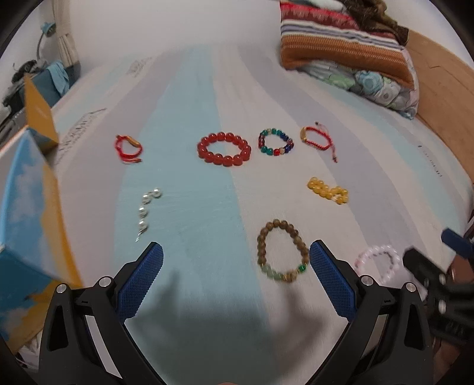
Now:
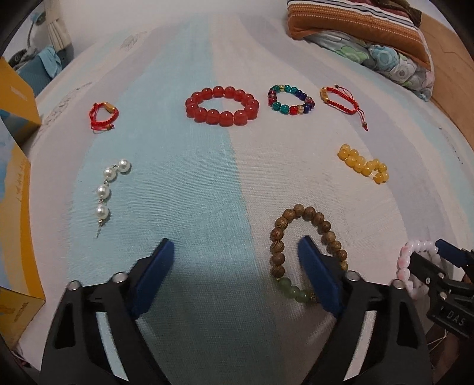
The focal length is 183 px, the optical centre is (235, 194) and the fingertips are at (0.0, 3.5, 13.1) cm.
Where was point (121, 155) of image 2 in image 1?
[153, 184]
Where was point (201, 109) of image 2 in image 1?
[209, 152]
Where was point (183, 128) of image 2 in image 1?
[197, 167]
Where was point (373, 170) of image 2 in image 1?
[335, 194]
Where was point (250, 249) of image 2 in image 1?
[245, 247]
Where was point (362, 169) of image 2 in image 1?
[326, 194]
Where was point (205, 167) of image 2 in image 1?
[216, 195]
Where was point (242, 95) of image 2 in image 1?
[239, 140]
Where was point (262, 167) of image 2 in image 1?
[252, 195]
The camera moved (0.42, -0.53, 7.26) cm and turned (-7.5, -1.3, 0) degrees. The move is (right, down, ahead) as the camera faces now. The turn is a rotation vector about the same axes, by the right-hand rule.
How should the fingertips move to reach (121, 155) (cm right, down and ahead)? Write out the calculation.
Match in image 1: (153, 184)
Lens distortion: too large to triangulate
Depth by eye: about 14.1 cm
Right of the camera: about -10.5 cm
Down from the camera: about -3.6 cm
From the fingertips = (right, down, depth) - fingertips = (-10.5, -3.6, 14.1) - (0.0, 3.5, 13.1) = (-10.5, -7.1, 1.0) cm
Between the fingers? no
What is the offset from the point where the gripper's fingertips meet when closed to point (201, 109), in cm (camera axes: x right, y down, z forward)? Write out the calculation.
Match in image 1: (209, 152)
Lens distortion: too large to triangulate
Depth by eye: about 16.1 cm
Right of the camera: about -3.3 cm
Down from the camera: about -8.3 cm
From the fingertips = (right, down, depth) - fingertips = (-3.3, -8.3, 16.1) - (0.0, 3.5, 13.1) = (-3.3, -11.8, 3.0) cm
Between the fingers? no
